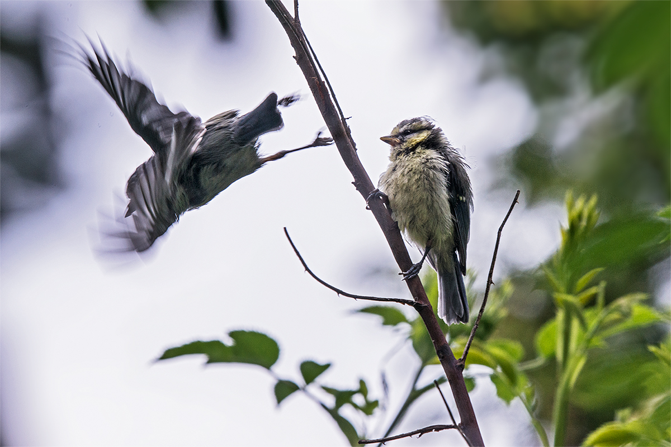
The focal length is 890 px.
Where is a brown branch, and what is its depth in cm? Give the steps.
Location: (489, 283)
Endpoints: (462, 368), (517, 190)
Size in the image = sqrt((517 - 462)^2 + (368 - 190)^2) = 186 px
Actual size ≈ 9.6 cm
Distance from the camera = focal length * actual size / size in the image = 890 * 9.6 / 186 = 45.9 cm
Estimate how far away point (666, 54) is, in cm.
37.6
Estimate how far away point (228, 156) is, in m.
0.59
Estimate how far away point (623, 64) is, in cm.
36.2
